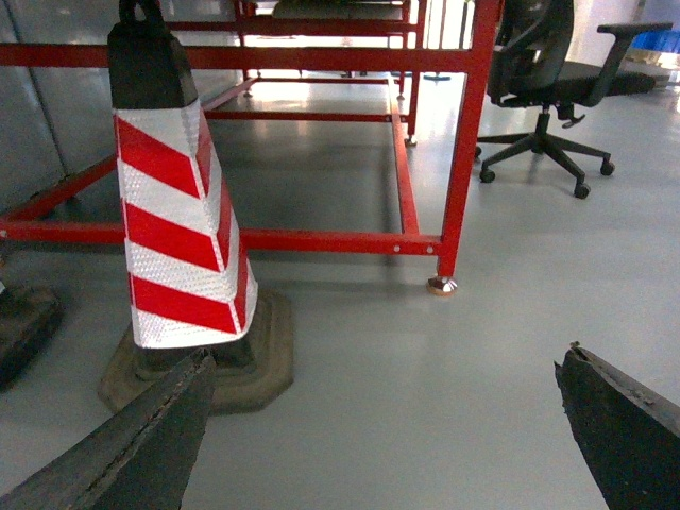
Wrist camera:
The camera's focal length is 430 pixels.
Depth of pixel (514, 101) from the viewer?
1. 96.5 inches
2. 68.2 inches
2
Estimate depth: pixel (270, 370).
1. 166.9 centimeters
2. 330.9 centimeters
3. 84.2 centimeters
3
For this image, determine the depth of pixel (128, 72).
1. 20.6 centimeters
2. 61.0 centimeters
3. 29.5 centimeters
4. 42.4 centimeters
2
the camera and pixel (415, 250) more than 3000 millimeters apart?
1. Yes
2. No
2
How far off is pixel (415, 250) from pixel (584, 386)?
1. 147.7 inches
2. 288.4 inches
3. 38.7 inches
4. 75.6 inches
3
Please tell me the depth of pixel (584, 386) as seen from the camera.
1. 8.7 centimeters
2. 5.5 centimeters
1
